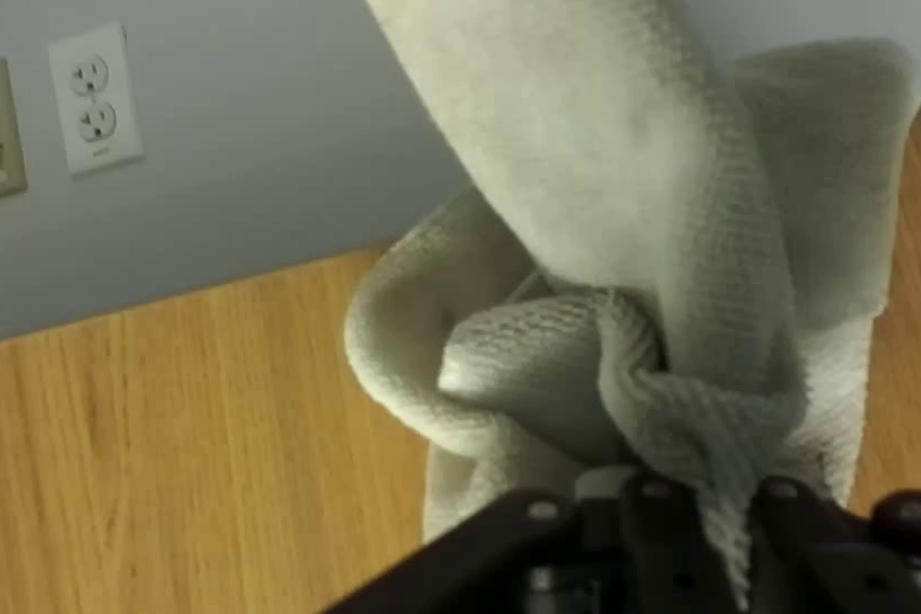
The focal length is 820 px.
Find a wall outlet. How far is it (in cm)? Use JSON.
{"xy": [95, 99], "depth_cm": 67.9}
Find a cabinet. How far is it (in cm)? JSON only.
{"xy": [77, 502], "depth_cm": 23.7}
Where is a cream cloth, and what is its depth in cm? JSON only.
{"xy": [579, 113], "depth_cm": 14.8}
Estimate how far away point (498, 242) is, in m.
0.176
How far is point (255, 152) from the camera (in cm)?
64.9
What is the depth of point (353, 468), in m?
0.219
